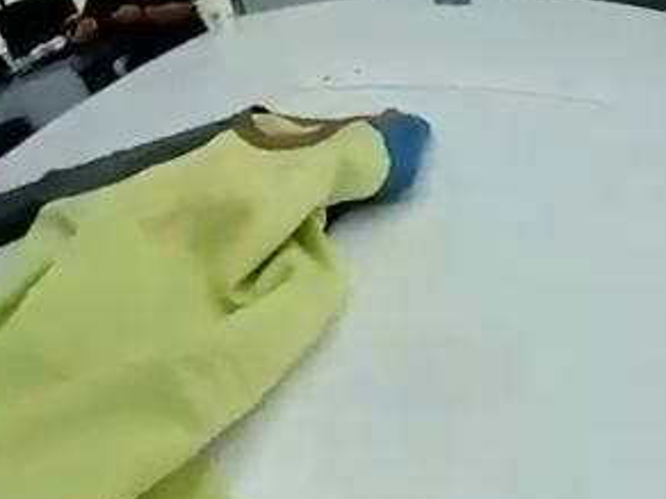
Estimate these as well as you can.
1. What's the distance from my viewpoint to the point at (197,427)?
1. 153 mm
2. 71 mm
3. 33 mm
1
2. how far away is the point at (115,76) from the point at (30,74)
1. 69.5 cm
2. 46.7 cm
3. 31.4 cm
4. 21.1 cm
2
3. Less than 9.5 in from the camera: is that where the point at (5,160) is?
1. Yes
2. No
2
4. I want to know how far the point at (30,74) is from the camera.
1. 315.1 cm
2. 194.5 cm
2
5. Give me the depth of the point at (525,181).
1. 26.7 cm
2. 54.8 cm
1
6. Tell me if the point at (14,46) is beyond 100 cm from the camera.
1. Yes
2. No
1
